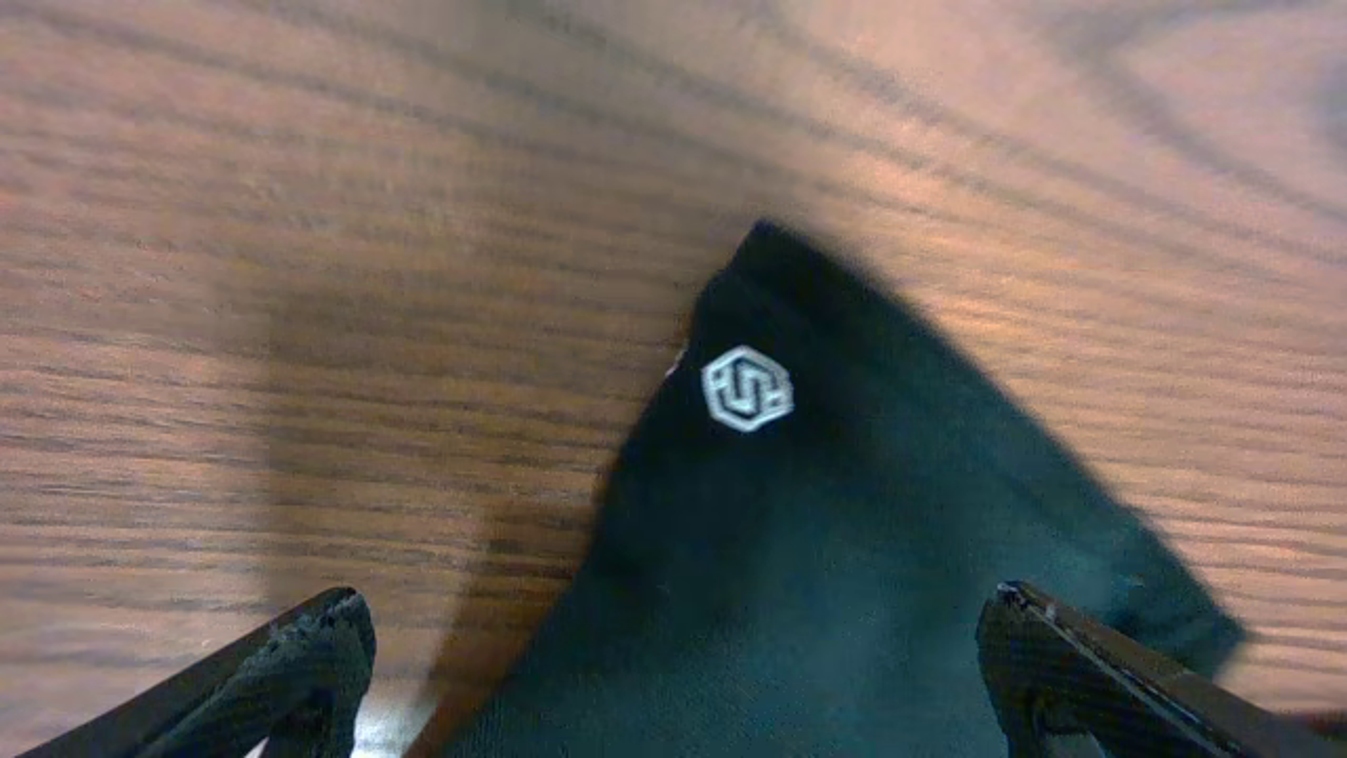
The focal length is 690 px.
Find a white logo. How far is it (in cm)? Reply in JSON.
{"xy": [746, 380], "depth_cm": 15.4}
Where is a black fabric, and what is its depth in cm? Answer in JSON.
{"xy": [811, 540], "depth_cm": 15.4}
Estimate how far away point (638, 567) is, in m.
0.144
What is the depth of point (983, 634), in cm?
9.4
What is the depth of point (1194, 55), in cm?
20.2
